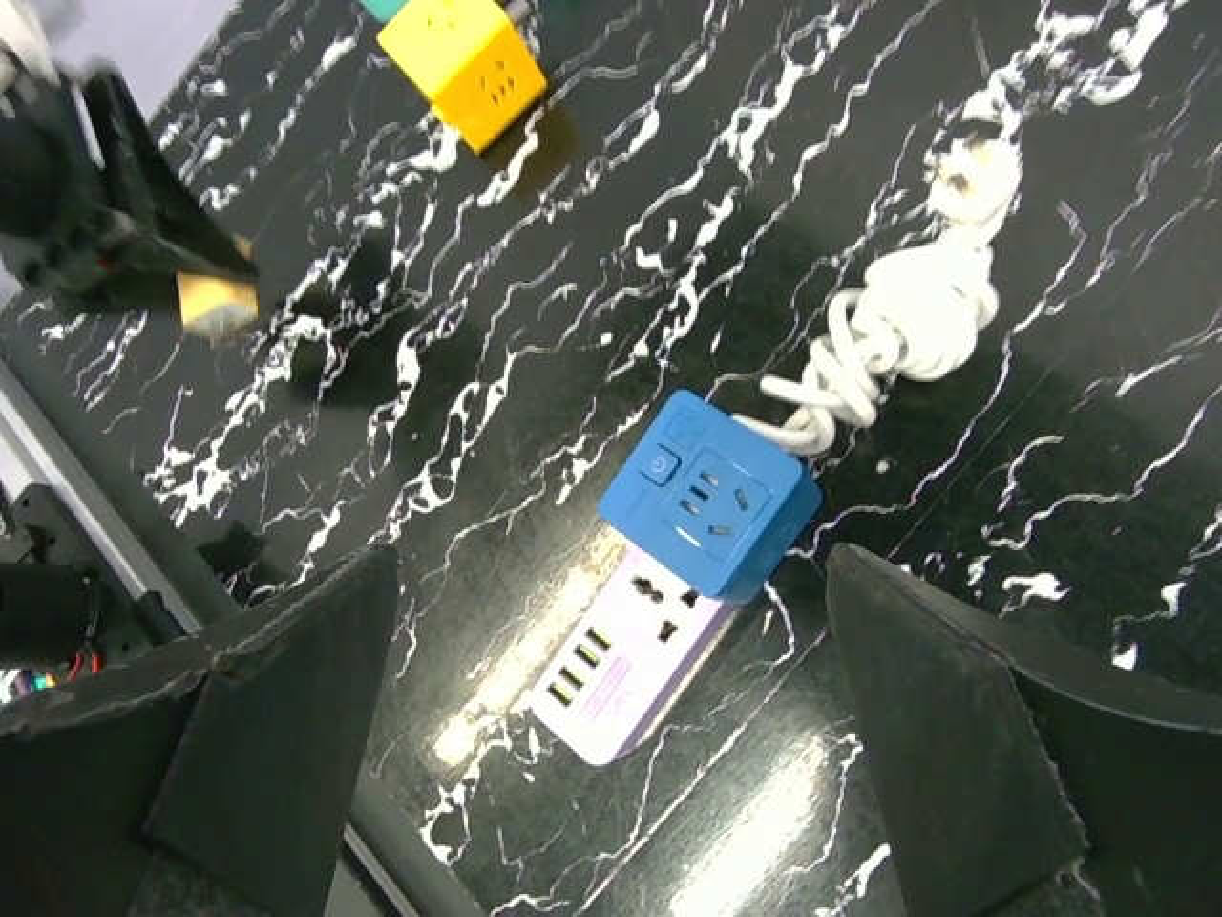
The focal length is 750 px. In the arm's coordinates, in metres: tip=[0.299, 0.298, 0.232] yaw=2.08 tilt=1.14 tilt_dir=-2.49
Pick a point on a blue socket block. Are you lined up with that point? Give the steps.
Blue socket block: at (711, 497)
Going straight down, the gripper lands at: (730, 607)
Offset right in the image: about -0.001 m
Offset up in the image: about 0.039 m
Image right, in the arm's axes = (cos(yaw), sin(yaw)) = (cos(2.08), sin(2.08)) = (-0.487, 0.873)
Image up, in the arm's axes = (-sin(yaw), cos(yaw)) = (-0.873, -0.487)
Move = offset right * image right + offset up * image up = -0.001 * (-0.487, 0.873) + 0.039 * (-0.873, -0.487) = (-0.034, -0.020) m
Goal = tip + move = (0.299, 0.298) + (-0.034, -0.020) = (0.265, 0.278) m
Distance to move = sqrt((-0.034)^2 + (-0.020)^2) = 0.039 m
Lined up (within 0.02 m)? 0.039 >= 0.02, so no
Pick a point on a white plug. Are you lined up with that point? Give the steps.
White plug: at (646, 631)
Going straight down, the gripper lands at: (730, 607)
Offset right in the image: about -0.045 m
Offset up in the image: about -0.006 m
Image right, in the arm's axes = (cos(yaw), sin(yaw)) = (cos(2.08), sin(2.08)) = (-0.487, 0.873)
Image up, in the arm's axes = (-sin(yaw), cos(yaw)) = (-0.873, -0.487)
Move = offset right * image right + offset up * image up = -0.045 * (-0.487, 0.873) + (-0.006) * (-0.873, -0.487) = (0.027, -0.036) m
Goal = tip + move = (0.299, 0.298) + (0.027, -0.036) = (0.326, 0.262) m
Distance to move = sqrt(0.027^2 + (-0.036)^2) = 0.045 m
Lined up (within 0.02 m)? 0.045 >= 0.02, so no
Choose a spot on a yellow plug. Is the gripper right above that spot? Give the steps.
Yellow plug: at (461, 48)
Going straight down, the gripper lands at: (730, 607)
Offset right in the image: about -0.130 m
Offset up in the image: about 0.295 m
Image right, in the arm's axes = (cos(yaw), sin(yaw)) = (cos(2.08), sin(2.08)) = (-0.487, 0.873)
Image up, in the arm's axes = (-sin(yaw), cos(yaw)) = (-0.873, -0.487)
Move = offset right * image right + offset up * image up = -0.130 * (-0.487, 0.873) + 0.295 * (-0.873, -0.487) = (-0.194, -0.257) m
Goal = tip + move = (0.299, 0.298) + (-0.194, -0.257) = (0.105, 0.041) m
Distance to move = sqrt((-0.194)^2 + (-0.257)^2) = 0.322 m
Lined up (within 0.02 m)? 0.322 >= 0.02, so no
